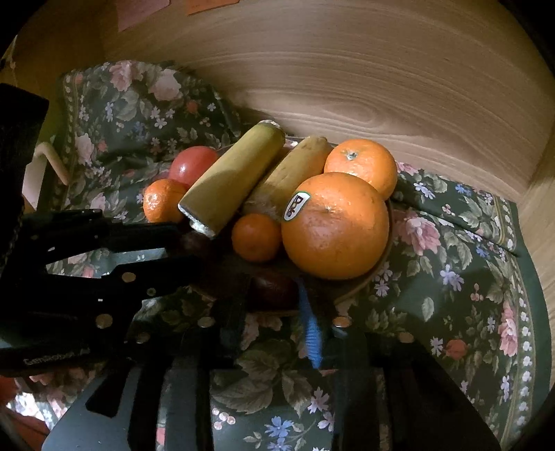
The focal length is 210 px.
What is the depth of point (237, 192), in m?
0.137
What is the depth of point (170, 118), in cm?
21.6
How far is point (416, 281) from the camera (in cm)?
13.5
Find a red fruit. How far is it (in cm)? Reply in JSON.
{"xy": [193, 162], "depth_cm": 15.2}
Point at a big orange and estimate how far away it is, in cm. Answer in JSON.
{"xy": [336, 220], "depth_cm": 10.3}
